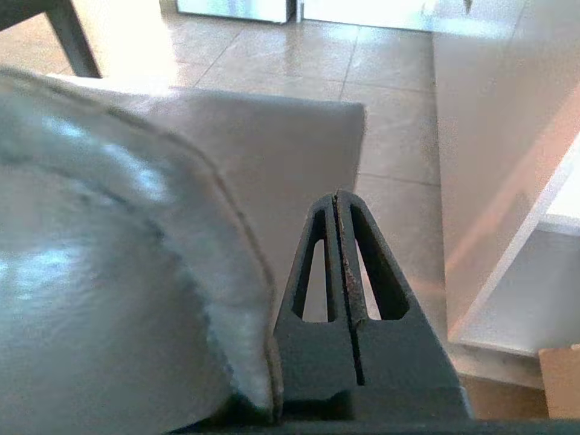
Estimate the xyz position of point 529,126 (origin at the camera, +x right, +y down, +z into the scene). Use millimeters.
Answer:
(348, -132, 545)

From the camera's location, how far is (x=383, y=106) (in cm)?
154.5

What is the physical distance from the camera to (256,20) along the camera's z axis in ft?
6.893

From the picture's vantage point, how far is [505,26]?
2.463 feet

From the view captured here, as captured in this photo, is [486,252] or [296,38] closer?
[486,252]

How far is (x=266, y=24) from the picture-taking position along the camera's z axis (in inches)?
81.96

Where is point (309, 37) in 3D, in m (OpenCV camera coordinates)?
(0.100, -0.919, 1.970)

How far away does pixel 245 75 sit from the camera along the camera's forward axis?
5.683 ft

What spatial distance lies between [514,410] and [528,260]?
0.358 metres

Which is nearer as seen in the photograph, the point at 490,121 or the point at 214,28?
the point at 490,121

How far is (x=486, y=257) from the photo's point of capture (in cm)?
62.9

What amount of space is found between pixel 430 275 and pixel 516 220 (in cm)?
50.7

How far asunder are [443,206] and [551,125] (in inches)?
24.55

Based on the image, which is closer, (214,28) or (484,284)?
(484,284)

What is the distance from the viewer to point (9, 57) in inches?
71.64

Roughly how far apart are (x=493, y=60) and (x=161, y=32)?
1.759m

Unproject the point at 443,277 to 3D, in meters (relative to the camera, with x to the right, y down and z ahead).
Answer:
(0.404, 0.158, 1.002)

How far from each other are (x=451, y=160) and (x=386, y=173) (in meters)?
0.249

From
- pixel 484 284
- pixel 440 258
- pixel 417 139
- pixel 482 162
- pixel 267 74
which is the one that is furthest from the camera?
pixel 267 74

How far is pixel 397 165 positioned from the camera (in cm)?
129.6

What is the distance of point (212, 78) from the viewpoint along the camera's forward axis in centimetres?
171.7

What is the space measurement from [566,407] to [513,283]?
20.7 centimetres

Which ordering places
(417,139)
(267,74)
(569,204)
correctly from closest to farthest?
(569,204)
(417,139)
(267,74)
